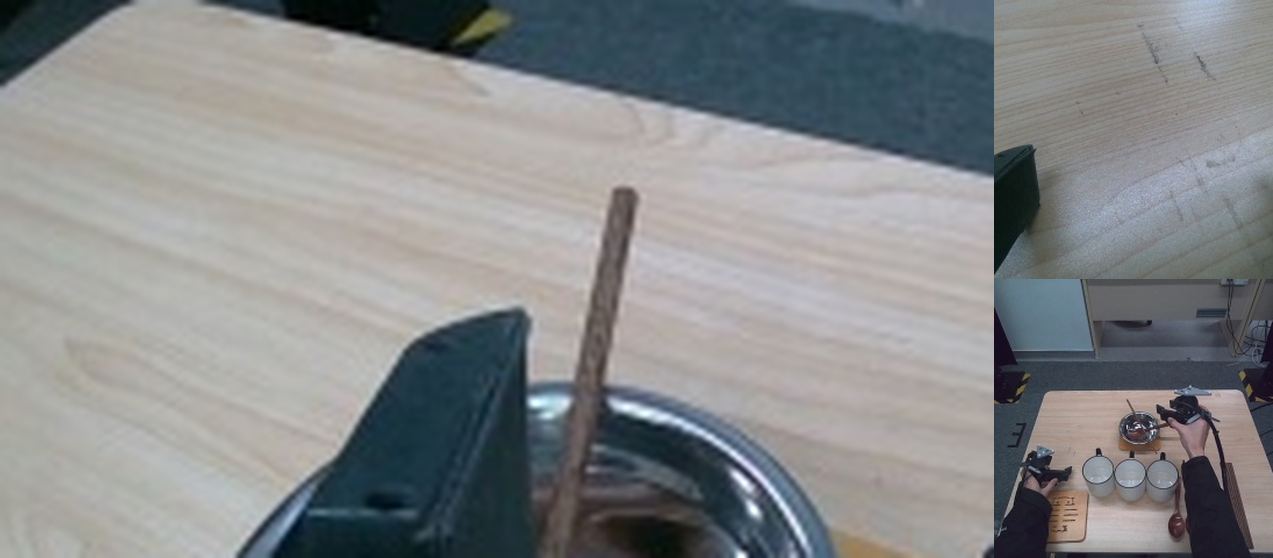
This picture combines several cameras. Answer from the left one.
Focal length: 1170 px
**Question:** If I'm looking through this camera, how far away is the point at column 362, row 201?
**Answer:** 0.431 meters or so.

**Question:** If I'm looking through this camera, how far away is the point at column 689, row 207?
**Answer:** 0.389 meters or so.

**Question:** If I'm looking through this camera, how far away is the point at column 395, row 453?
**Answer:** 0.080 meters or so.

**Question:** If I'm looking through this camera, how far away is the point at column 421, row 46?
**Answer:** 1.613 meters or so.

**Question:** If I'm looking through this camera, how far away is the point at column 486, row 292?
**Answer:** 0.382 meters or so.

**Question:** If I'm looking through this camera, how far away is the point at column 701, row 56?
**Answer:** 1.492 meters or so.

